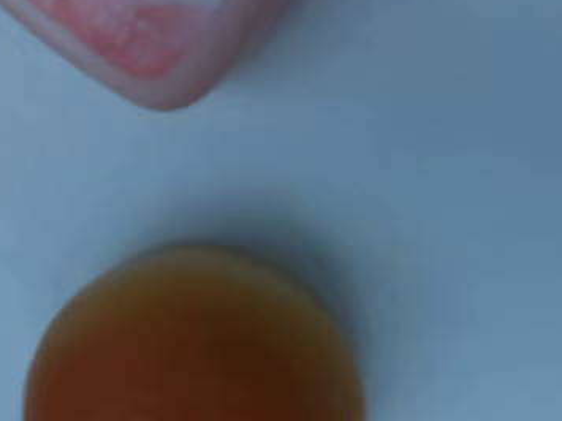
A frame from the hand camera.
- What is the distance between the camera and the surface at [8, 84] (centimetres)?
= 19.9
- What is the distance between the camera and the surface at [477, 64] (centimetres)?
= 18.7
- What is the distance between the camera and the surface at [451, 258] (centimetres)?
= 19.9
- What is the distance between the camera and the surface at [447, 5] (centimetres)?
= 18.5
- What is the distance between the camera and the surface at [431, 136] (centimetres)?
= 19.2
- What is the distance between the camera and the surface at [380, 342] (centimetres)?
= 20.6
